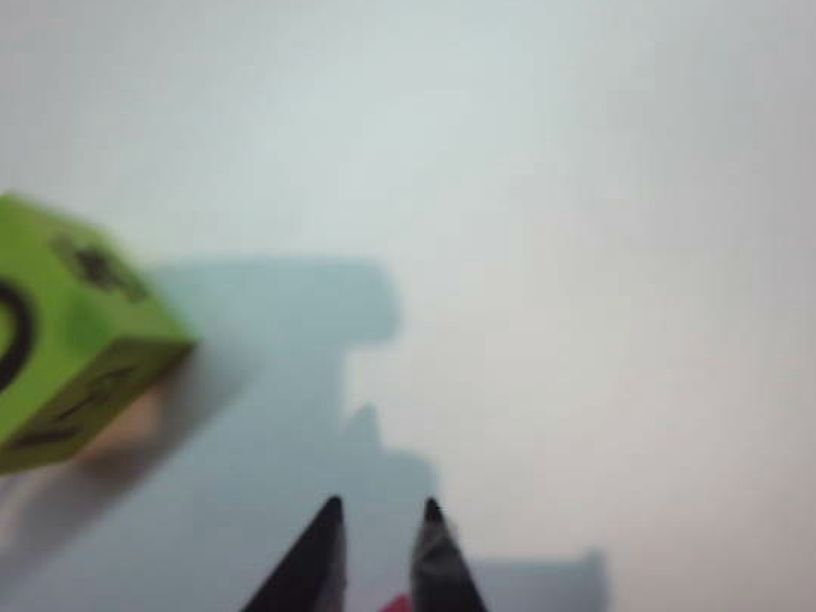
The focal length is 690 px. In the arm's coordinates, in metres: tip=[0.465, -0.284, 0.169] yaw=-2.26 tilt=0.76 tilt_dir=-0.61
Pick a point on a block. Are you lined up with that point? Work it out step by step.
Block: at (63, 334)
Going straight down, the gripper lands at: (447, 471)
Error right in the picture ≈ -0.092 m
Error up in the picture ≈ 0.033 m
Picture right, in the arm's axes = (cos(yaw), sin(yaw)) = (cos(-2.26), sin(-2.26)) = (-0.636, -0.772)
Picture up, in the arm's axes = (-sin(yaw), cos(yaw)) = (0.772, -0.636)
Move = error right * picture right + error up * picture up = -0.092 * (-0.636, -0.772) + 0.033 * (0.772, -0.636) = (0.084, 0.050) m
Goal = tip + move = (0.465, -0.284) + (0.084, 0.050) = (0.549, -0.234) m
Distance to move = sqrt(0.084^2 + 0.050^2) = 0.098 m
Lined up (within 0.02 m)? 0.098 >= 0.02, so no
